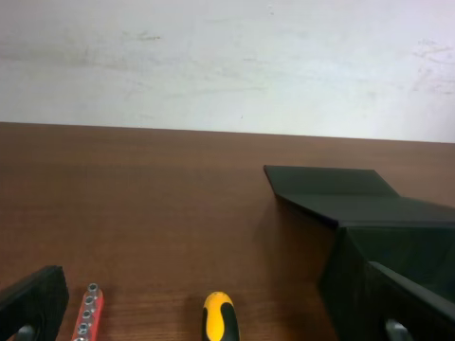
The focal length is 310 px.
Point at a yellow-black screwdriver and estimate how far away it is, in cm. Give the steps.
Location: (220, 323)
Edge pixels: (203, 316), (235, 316)
Size in pixels = 235 - 203 = 32 px
Actual size ≈ 2.5 cm
Depth = focal length · actual size / size in pixels = 310 · 2.5 / 32 = 24.2 cm
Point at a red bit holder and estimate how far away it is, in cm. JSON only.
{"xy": [90, 313], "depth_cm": 24.9}
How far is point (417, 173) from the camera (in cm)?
56.2
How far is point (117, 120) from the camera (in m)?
0.607
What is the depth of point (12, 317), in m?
0.071
